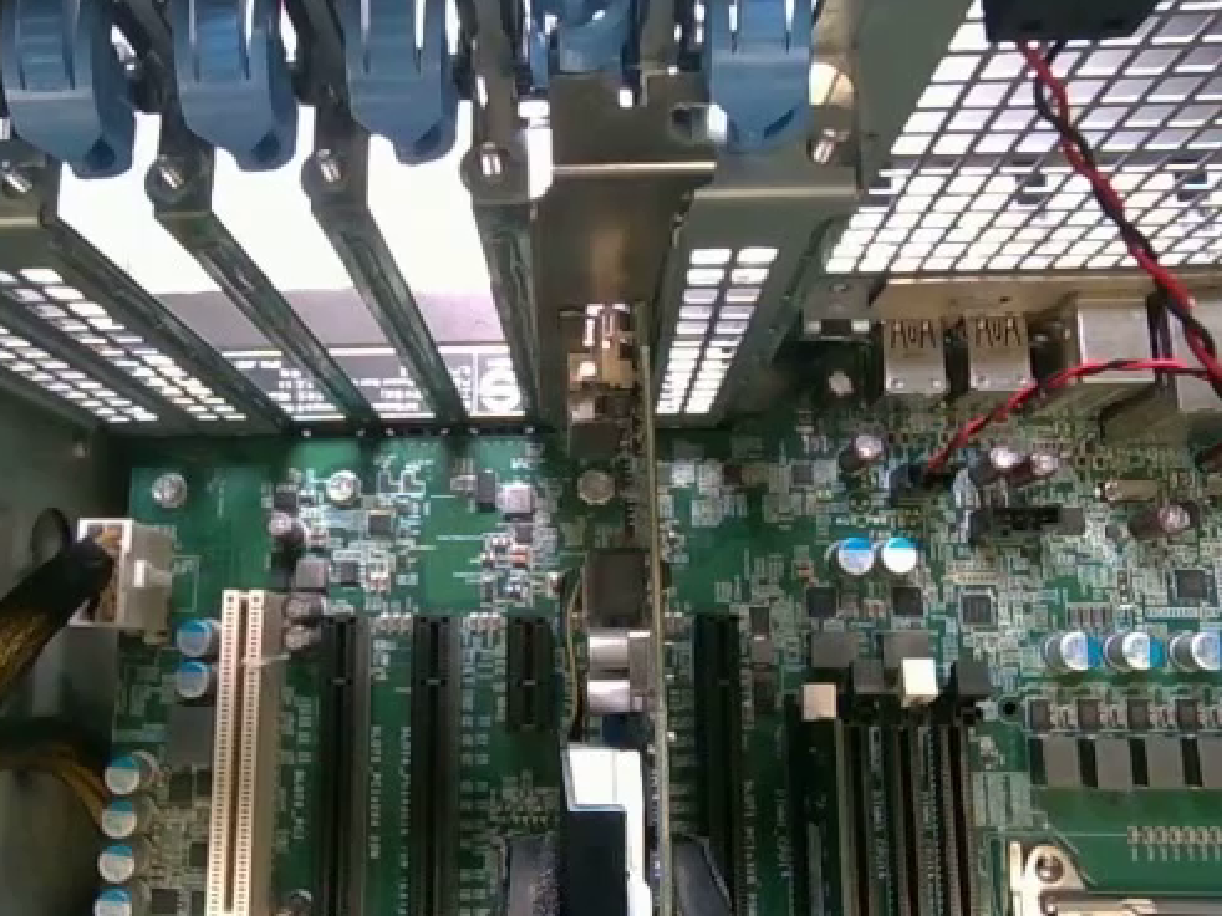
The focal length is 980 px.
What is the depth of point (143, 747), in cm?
21.9
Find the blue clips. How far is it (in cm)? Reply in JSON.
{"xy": [235, 65], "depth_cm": 10.9}
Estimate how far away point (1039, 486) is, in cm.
21.7
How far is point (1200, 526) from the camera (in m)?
0.214
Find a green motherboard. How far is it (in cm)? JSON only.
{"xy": [1128, 538], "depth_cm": 21.5}
